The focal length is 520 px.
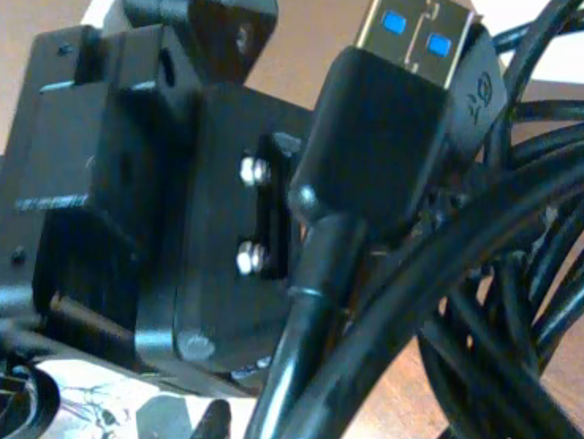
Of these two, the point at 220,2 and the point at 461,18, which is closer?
the point at 461,18

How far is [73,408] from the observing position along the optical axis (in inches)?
91.50

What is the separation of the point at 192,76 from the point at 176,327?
0.190ft

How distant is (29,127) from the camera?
0.308ft

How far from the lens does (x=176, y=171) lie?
0.366 ft

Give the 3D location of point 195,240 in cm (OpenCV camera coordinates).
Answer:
(-2.0, 0.4, 10.3)

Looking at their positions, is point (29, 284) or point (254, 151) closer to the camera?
point (29, 284)

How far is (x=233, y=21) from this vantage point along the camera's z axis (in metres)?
0.16

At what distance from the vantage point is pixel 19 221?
3.39 inches

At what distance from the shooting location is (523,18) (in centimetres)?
83.3

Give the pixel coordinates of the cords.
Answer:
(497, 274)

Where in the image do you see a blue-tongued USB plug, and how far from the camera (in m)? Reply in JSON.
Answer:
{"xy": [410, 51], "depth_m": 0.099}

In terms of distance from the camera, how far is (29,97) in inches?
3.80

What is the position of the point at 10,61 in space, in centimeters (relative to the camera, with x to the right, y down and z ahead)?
(-40.6, -22.8, 71.7)

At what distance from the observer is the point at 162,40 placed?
106mm

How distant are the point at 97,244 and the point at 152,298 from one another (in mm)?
16

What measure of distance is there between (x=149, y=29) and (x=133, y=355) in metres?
0.07

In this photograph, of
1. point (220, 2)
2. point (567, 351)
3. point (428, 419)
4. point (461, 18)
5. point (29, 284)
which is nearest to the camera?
point (29, 284)
